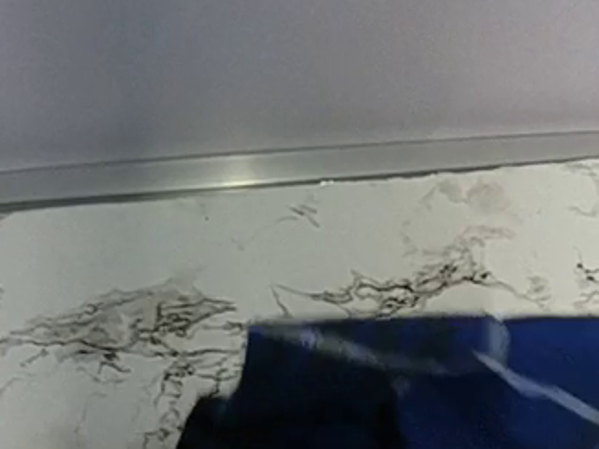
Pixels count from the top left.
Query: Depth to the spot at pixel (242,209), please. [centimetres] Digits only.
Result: 33.6
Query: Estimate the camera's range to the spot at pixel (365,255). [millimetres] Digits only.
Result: 332
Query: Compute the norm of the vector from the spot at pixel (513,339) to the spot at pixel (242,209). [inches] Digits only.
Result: 6.4
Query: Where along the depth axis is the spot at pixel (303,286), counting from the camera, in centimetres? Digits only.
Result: 31.9
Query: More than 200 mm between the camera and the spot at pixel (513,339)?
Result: yes
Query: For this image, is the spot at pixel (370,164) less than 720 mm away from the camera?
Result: yes
